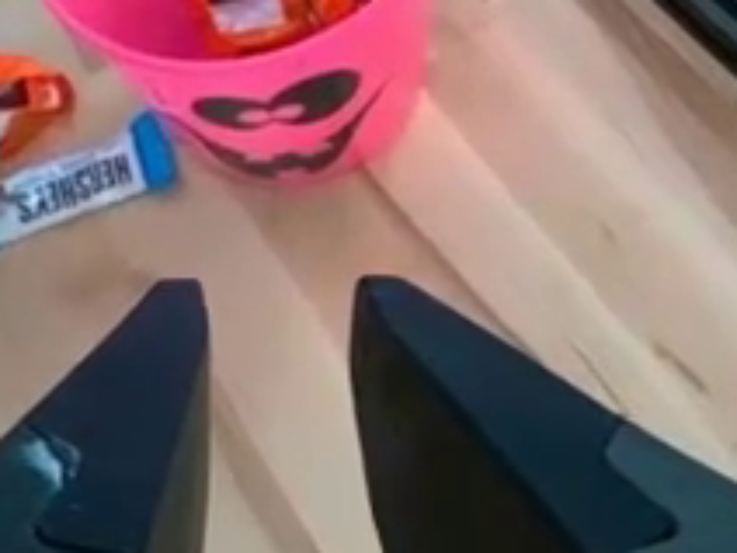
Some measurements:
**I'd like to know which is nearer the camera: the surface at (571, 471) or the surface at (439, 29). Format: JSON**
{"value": "surface at (571, 471)"}

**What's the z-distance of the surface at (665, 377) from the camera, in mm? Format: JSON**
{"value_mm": 409}

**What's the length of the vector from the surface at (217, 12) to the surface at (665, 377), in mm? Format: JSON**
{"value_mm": 223}

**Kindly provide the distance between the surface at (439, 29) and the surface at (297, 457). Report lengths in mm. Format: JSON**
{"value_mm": 186}

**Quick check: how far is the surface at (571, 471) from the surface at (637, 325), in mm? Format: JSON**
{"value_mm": 353}

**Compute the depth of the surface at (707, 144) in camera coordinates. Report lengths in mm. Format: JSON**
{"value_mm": 440}

